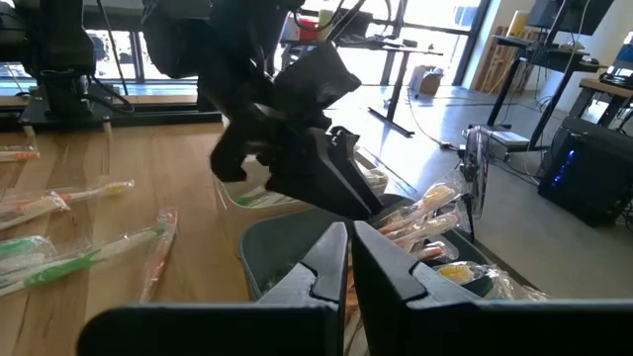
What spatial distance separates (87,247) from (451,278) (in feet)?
1.18

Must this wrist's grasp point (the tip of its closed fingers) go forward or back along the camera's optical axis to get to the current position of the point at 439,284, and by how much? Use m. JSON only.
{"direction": "back", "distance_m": 0.045}

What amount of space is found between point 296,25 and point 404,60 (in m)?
1.22

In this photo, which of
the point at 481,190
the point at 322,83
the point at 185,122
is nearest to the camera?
the point at 322,83

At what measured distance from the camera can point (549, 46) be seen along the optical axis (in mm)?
2583

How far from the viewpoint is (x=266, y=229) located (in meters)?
0.29

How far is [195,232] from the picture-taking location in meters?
0.38

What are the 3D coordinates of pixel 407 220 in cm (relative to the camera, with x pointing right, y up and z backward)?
(8.6, -4.3, -32.2)

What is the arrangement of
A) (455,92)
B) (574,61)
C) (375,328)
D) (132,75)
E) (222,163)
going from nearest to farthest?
(375,328) → (222,163) → (574,61) → (132,75) → (455,92)

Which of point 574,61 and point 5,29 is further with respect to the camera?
point 574,61

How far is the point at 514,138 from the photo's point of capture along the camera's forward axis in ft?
9.35

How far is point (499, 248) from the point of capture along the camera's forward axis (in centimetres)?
176.7

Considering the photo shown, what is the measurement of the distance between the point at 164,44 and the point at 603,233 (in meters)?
2.68

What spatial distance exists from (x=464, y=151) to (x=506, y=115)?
2466mm

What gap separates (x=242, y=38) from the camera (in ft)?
0.84

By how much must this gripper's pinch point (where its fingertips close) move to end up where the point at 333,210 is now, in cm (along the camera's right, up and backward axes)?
(-0.2, -0.6, -13.5)

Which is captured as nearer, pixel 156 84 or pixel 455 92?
pixel 156 84

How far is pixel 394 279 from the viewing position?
66 millimetres

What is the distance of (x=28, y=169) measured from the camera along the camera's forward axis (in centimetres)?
43.2

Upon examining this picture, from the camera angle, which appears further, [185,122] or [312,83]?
[185,122]

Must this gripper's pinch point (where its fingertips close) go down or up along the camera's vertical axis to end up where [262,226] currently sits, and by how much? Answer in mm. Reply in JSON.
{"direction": "down", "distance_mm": 26}

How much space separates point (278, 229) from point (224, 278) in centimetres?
8.5

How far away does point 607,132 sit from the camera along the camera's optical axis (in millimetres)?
2156

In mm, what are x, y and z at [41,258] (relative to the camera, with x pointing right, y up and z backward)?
(-272, -78, -307)

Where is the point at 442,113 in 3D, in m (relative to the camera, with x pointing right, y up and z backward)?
(1.438, 0.769, -3.832)

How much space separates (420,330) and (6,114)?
2.324ft

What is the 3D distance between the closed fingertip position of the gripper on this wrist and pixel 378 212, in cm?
16.9
